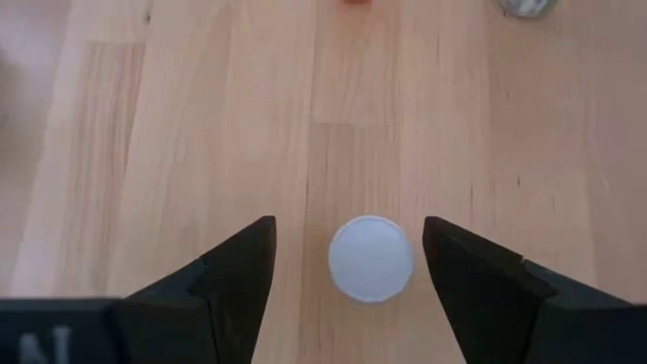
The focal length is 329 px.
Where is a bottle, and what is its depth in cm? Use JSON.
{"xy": [371, 259], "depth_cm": 9.8}
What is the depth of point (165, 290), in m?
0.062
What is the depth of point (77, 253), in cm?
15.5
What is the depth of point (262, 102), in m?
0.172
